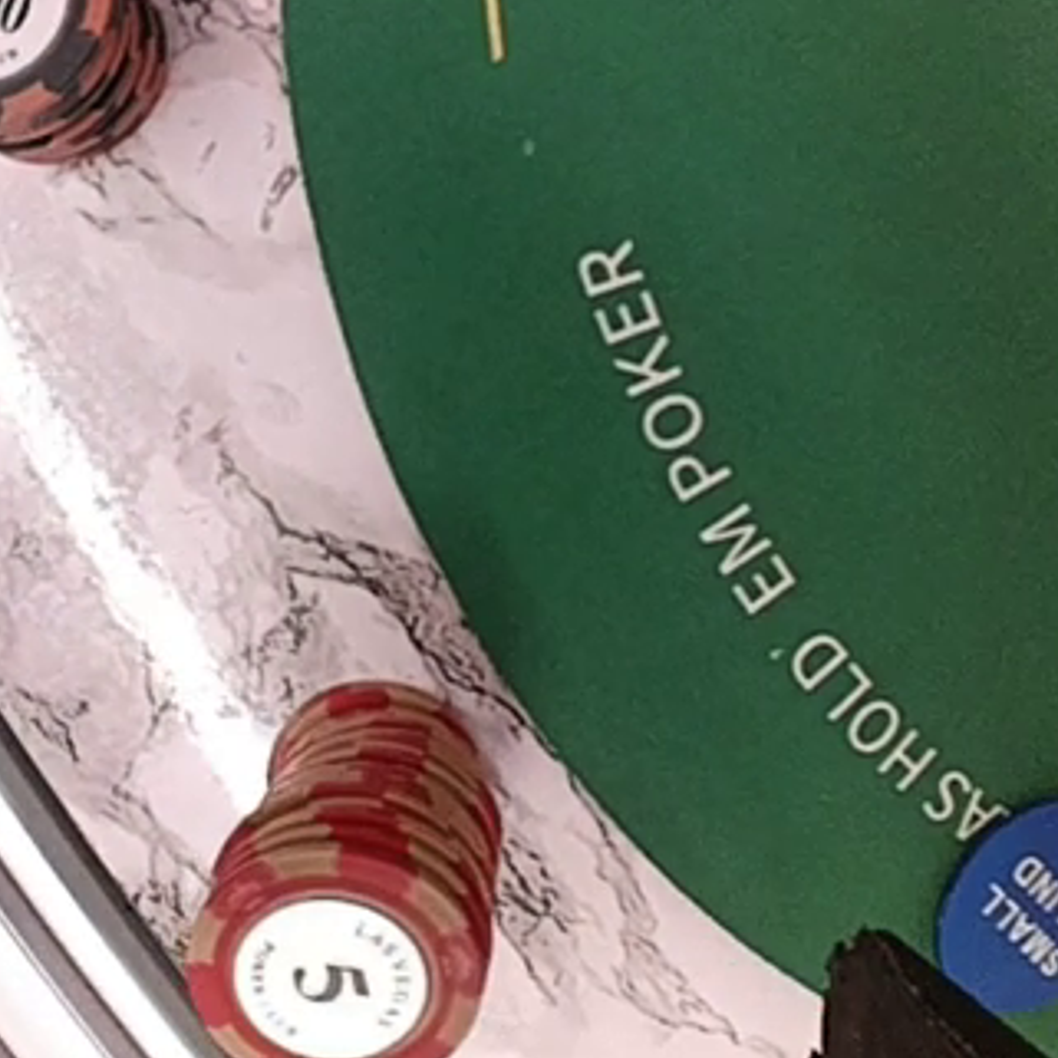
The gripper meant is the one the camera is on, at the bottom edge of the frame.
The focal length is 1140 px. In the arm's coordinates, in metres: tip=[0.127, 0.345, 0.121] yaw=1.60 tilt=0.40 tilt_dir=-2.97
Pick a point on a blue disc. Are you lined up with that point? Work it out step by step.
Blue disc: at (1036, 911)
Spot straight below the gripper: (400, 828)
Error right in the image ≈ 0.130 m
Error up in the image ≈ -0.050 m
Image right, in the arm's axes = (cos(yaw), sin(yaw)) = (cos(1.60), sin(1.60)) = (-0.029, 1.000)
Image up, in the arm's axes = (-sin(yaw), cos(yaw)) = (-1.000, -0.029)
Move = error right × image right + error up × image up = 0.130 × (-0.029, 1.000) + (-0.050) × (-1.000, -0.029) = (0.046, 0.131) m
Goal = tip + move = (0.127, 0.345) + (0.046, 0.131) = (0.173, 0.476) m
Distance to move = √(0.046² + 0.131²) = 0.139 m
Lined up (within 0.02 m)? 0.139 ≥ 0.02, so no
